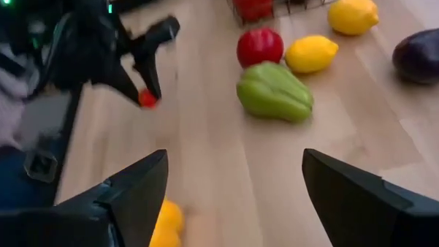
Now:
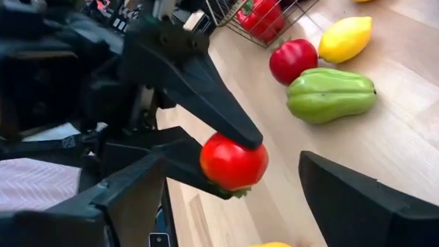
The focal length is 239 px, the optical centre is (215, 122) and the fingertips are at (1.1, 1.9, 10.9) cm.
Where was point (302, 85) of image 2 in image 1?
[258, 72]
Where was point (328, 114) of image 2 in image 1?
[266, 109]
